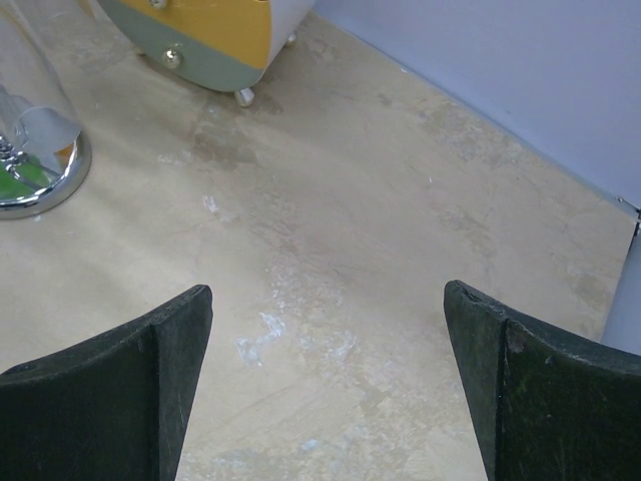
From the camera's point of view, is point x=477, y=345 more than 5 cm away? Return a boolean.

True

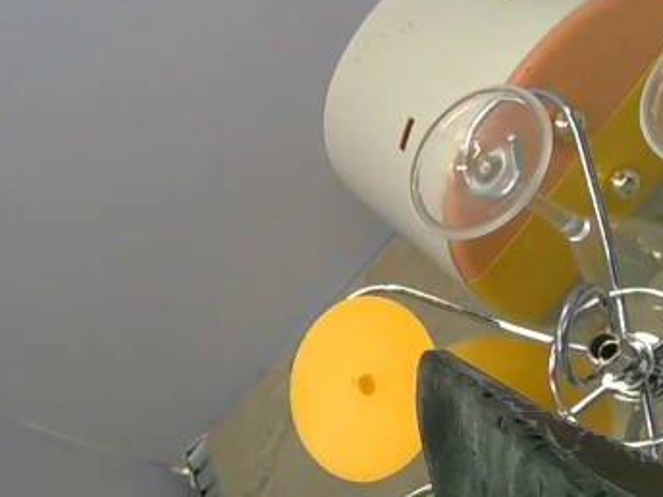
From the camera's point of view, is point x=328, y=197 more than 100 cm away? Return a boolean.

False

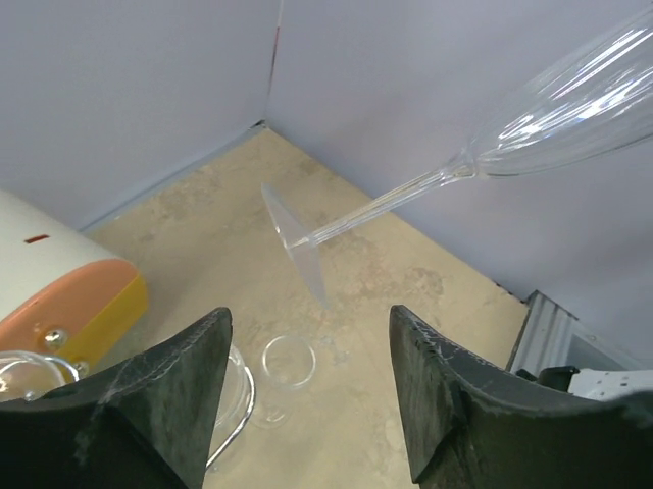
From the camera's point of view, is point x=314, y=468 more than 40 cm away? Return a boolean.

True

